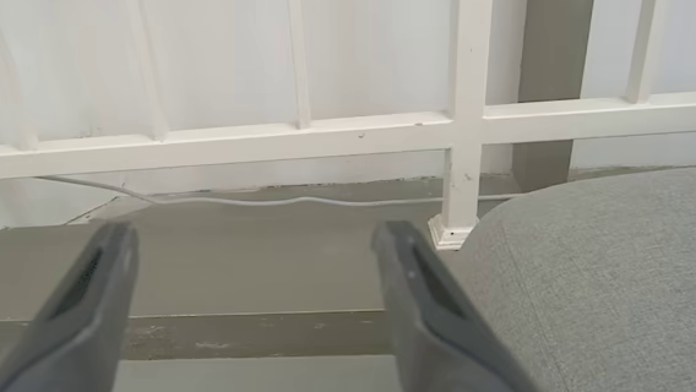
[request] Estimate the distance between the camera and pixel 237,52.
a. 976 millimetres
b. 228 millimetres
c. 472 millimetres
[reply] a
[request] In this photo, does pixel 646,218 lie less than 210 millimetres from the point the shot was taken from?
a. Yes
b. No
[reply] b
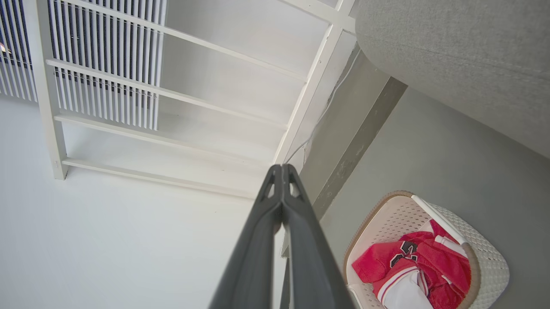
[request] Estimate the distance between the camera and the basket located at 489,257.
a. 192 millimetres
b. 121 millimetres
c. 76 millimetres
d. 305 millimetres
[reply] d
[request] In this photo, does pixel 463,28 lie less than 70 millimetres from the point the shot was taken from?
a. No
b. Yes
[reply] a
